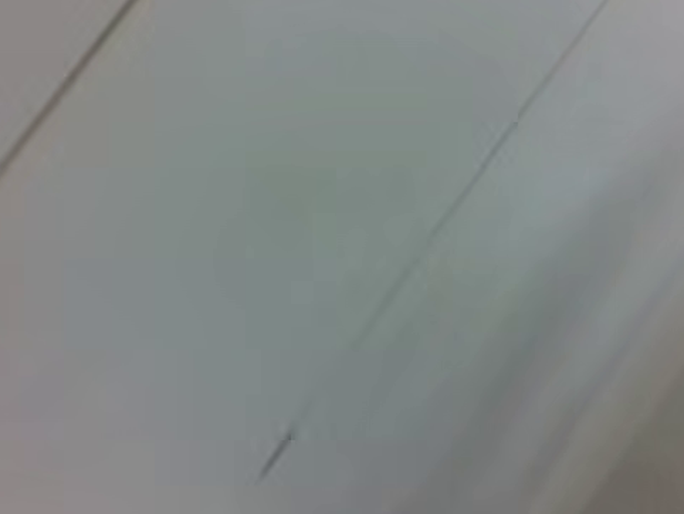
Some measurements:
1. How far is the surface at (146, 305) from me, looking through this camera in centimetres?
approx. 51.6 cm
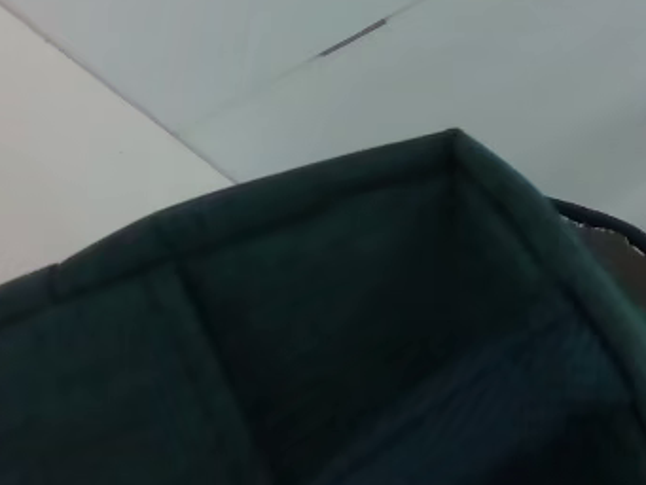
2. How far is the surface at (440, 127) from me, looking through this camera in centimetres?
approx. 81.0 cm
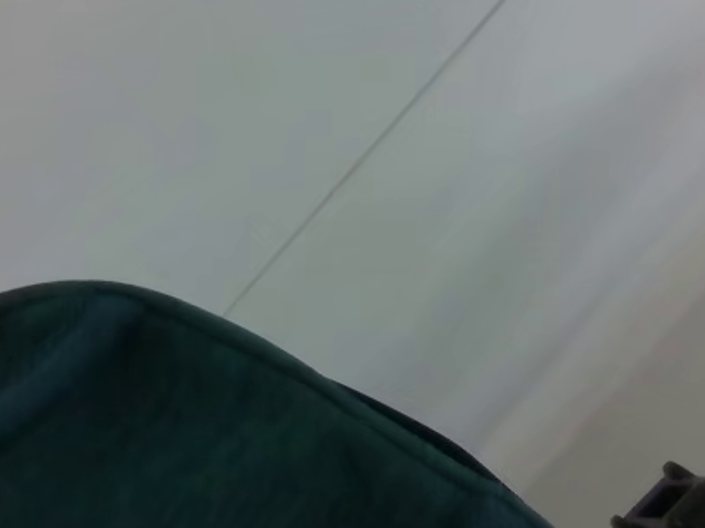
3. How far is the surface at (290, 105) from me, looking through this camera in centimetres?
approx. 59.8 cm
